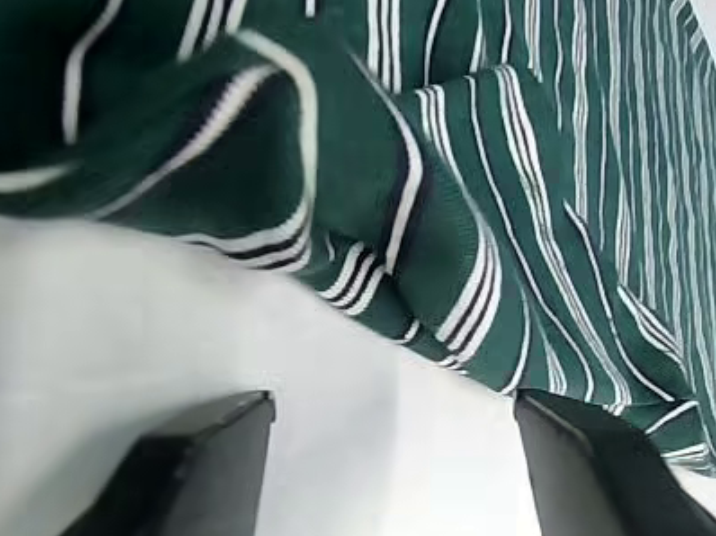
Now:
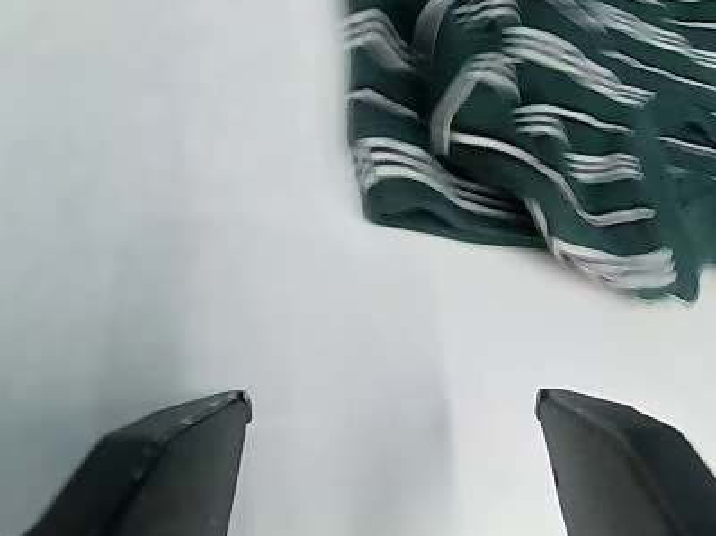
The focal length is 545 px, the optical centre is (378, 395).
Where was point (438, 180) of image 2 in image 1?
moved
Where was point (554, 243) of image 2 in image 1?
moved
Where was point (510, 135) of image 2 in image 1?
moved
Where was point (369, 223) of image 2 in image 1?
moved
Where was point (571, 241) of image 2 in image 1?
moved
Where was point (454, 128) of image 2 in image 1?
moved
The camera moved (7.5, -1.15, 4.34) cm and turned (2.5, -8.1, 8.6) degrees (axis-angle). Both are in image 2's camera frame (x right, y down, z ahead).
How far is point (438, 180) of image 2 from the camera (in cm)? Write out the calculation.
In image 1: it moved, so can't triangulate
Estimated depth ≈ 15.9 cm
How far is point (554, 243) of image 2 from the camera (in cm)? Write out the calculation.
In image 1: it moved, so can't triangulate
Estimated depth ≈ 16.6 cm
